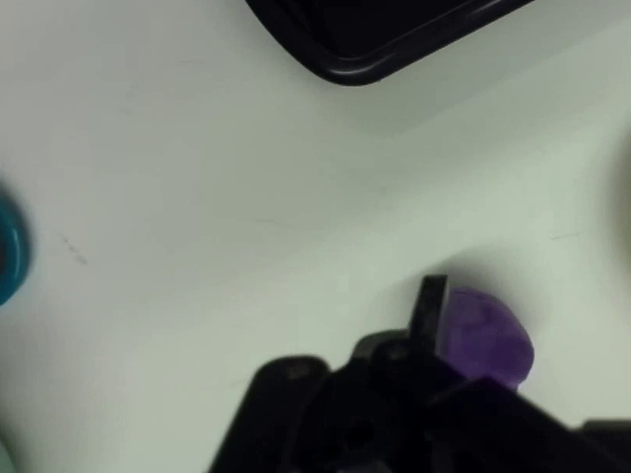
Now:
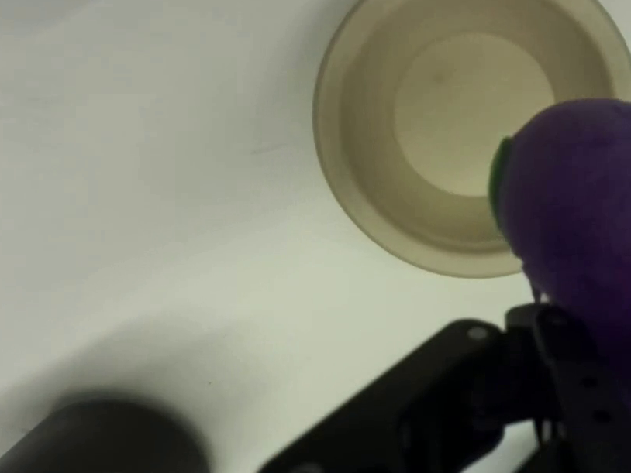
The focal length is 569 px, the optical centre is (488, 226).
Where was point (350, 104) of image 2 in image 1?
out of view
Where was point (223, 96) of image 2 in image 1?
[540, 188]
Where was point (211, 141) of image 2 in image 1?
[522, 224]
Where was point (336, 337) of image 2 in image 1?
[596, 405]
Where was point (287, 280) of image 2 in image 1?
[563, 349]
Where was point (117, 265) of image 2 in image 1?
hidden
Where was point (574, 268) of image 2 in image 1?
moved
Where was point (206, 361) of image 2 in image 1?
hidden
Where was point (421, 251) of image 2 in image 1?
out of view
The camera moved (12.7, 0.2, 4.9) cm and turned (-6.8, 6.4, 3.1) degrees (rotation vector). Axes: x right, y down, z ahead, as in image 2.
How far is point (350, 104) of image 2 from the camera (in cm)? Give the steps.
Match in image 1: out of view, so can't triangulate
Depth ≈ 27.4 cm
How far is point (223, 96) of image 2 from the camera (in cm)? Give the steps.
Match in image 1: (540, 188)
Lens distortion: small
Without the rotation = (540, 188) rotated by (6.8, -6.4, -3.1) degrees = (473, 118)
Disparity in x = 473 − 223 = 250 px
Pixels from centre = 473 − 488 = -15 px
Depth = (focal length × move right − pixels from centre × move ahead) / disparity = (569 × 12.7 − (-15) × 4.9) / 250 = (7226.3 − (-73.5)) / 250 = 7299.8 / 250 = 29.2 cm
